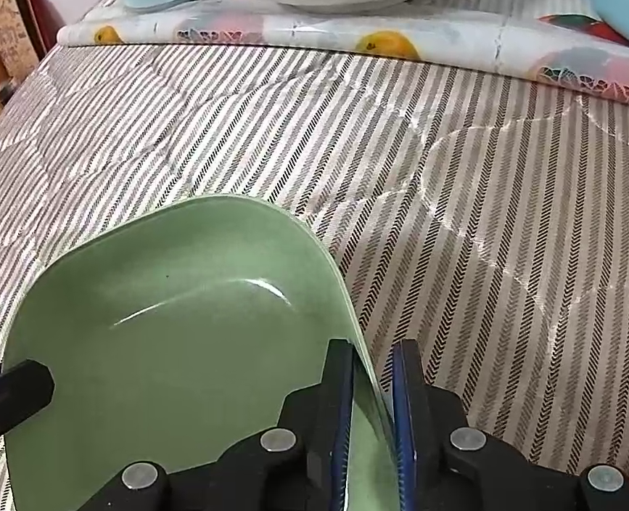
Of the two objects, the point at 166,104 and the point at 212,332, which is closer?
the point at 212,332

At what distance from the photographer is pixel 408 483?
0.235 feet

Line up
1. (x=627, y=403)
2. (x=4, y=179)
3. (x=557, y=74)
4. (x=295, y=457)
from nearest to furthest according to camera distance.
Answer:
1. (x=295, y=457)
2. (x=627, y=403)
3. (x=557, y=74)
4. (x=4, y=179)

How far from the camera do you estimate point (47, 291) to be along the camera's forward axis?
0.159 m

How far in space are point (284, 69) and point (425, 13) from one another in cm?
9.5

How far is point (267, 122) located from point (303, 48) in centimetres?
6.6

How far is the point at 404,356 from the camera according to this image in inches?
4.19

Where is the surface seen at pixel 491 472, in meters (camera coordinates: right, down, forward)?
(0.029, 0.038, 0.066)

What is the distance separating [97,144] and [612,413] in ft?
1.063

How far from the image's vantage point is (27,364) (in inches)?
5.56

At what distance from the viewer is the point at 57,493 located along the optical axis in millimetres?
135

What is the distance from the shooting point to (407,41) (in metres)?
0.225

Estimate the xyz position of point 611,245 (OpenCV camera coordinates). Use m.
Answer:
(0.130, -0.003, 0.166)

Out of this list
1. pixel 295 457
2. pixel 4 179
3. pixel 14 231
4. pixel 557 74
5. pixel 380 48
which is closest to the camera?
pixel 295 457

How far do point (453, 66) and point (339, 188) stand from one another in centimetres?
10.2

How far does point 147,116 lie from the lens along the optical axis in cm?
27.3

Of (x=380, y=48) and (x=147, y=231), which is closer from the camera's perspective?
(x=147, y=231)

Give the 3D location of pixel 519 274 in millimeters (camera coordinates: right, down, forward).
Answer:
(85, 8, 172)

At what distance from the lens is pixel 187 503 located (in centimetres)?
6.9

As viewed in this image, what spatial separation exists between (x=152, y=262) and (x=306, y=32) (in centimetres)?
16.8

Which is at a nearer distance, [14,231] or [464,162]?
[464,162]

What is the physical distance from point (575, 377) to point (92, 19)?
1.515 ft

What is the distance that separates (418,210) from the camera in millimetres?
196
